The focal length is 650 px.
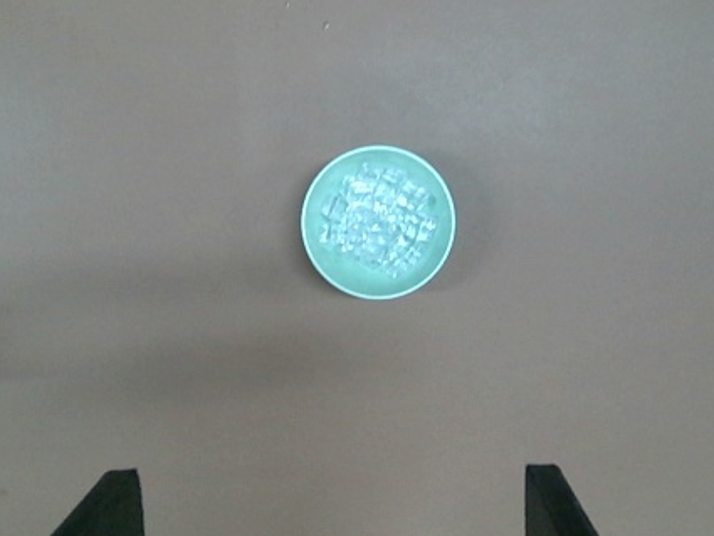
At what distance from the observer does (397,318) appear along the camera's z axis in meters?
0.64

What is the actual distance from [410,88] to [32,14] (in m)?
0.35

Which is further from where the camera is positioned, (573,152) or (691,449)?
(691,449)

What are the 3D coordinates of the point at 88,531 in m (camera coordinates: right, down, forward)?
(-0.050, 0.049, 0.124)

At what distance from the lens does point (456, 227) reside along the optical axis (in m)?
0.62

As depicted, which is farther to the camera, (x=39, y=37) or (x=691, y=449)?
(x=691, y=449)

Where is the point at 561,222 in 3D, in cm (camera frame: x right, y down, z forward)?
(19.7, -4.4, 61.7)

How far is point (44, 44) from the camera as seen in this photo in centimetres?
59.6

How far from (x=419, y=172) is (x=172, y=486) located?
399mm

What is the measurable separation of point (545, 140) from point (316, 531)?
45.2cm

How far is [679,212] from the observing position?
0.61 meters

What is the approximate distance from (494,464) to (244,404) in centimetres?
25.8

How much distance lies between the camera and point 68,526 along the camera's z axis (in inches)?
4.94

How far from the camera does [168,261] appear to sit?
62.9 cm

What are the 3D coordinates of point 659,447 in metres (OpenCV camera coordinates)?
(0.306, 0.182, 0.654)

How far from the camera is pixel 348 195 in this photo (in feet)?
1.95

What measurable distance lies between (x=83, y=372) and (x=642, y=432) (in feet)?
1.84

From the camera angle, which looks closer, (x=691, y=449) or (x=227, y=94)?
(x=227, y=94)

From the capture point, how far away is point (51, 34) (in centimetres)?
59.5

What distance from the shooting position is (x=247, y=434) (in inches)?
25.85

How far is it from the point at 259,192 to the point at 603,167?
32.8 cm
